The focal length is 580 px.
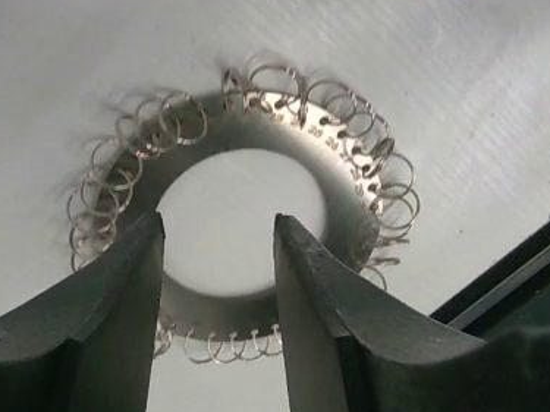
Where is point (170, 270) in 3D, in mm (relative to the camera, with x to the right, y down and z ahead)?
(-52, 32, 285)

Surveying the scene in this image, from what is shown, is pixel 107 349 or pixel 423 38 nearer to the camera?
pixel 107 349

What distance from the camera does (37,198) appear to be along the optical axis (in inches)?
9.76

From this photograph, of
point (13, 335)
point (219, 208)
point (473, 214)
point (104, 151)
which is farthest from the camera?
point (473, 214)

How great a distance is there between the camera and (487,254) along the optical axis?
32.7 centimetres

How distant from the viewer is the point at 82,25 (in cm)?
21.3

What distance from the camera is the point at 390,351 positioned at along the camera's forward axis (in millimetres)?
66

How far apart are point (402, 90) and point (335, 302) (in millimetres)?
189

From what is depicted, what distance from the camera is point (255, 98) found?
24.5 centimetres

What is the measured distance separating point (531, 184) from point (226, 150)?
6.36 inches

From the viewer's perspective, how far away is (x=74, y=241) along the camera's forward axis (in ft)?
0.87

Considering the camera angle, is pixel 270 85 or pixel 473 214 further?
pixel 473 214

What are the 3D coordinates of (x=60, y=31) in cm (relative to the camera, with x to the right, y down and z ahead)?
(-8.3, -6.8, 21.2)

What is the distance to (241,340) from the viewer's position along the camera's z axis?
1.036 feet

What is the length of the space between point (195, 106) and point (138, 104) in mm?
24

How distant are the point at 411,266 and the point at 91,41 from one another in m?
0.20

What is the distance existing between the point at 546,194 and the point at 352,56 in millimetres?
139

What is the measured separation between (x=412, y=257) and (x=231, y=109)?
134 millimetres

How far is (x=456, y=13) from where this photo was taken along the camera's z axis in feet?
0.81

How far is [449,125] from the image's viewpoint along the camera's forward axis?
27.6cm

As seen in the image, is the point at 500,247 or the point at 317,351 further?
the point at 500,247

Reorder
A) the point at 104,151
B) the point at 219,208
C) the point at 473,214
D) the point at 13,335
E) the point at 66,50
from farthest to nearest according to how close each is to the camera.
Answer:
the point at 473,214
the point at 219,208
the point at 104,151
the point at 66,50
the point at 13,335

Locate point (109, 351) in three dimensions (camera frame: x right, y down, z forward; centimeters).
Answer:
(-2.4, 2.1, 8.3)
